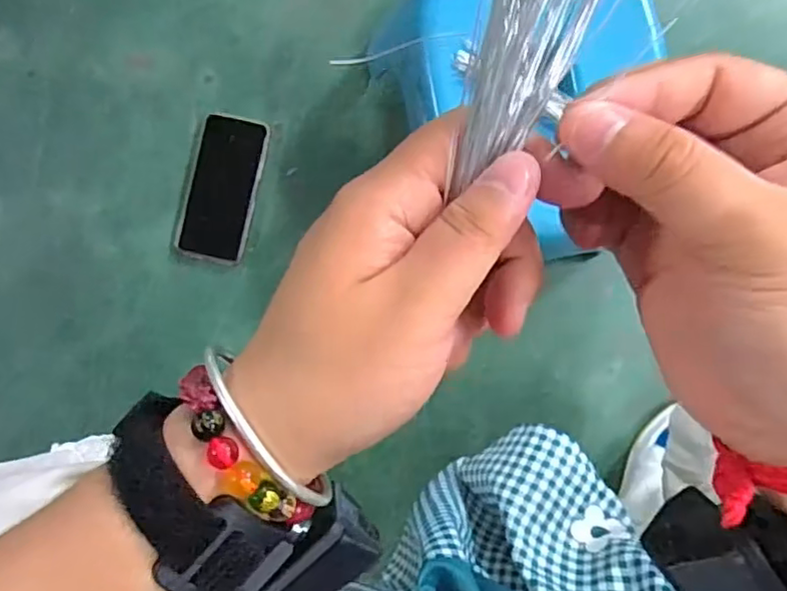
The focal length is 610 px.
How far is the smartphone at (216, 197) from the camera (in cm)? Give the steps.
Edge pixels: (238, 118), (205, 260)
True size parallel to the image plane: about 17.1 cm
Size in pixels = sqrt((238 - 205)^2 + (260 - 118)^2) = 146 px
Depth = focal length * true size / size in pixels = 610 * 17.1 / 146 = 71.4 cm
